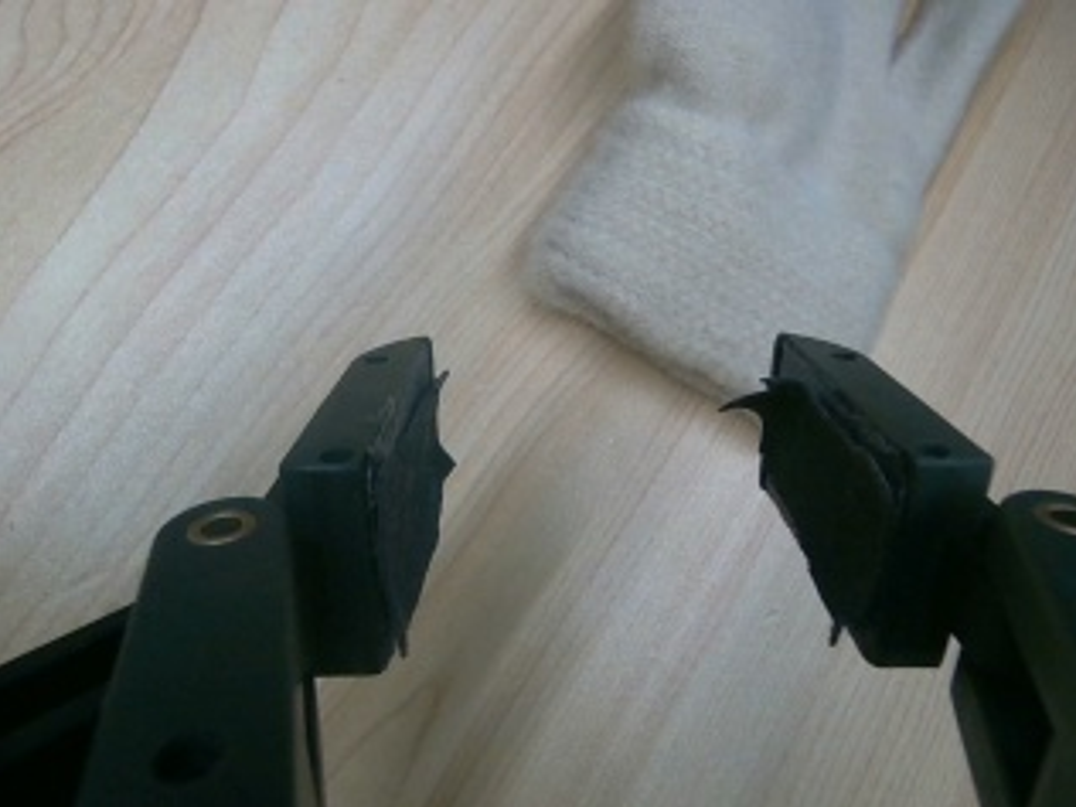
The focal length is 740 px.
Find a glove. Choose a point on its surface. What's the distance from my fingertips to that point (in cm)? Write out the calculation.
Where the fingertips would meet: pixel (588, 376), depth ≈ 10.8 cm
Glove: pixel (726, 226), depth ≈ 18.0 cm
Forward = object depth − fingertip depth = 18.0 − 10.8 = 7.2 cm
Right of the fingertips ≈ 3.7 cm
Down from the fingertips ≈ -4.0 cm
Straight-line distance = √(forward² + right² + down²) = √(7.2² + 3.7² + (-4.0)²) = 9.0 cm
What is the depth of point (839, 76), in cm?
20.2
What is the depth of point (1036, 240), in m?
0.20
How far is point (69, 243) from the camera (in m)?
0.15
